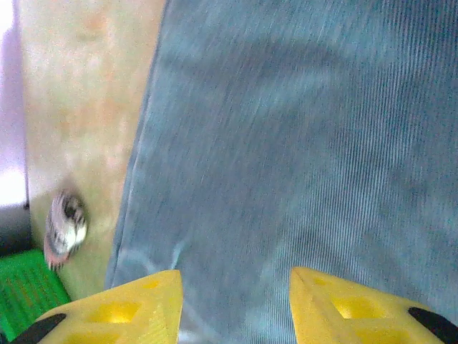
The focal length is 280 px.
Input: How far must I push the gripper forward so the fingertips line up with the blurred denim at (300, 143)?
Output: about 4.5 centimetres
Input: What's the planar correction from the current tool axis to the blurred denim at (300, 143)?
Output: right by 2.8 centimetres; up by 3.3 centimetres
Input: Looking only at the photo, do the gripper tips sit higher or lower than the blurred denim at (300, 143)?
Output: lower
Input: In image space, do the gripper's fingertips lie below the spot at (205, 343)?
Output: no
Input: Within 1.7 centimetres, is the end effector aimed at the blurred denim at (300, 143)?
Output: no
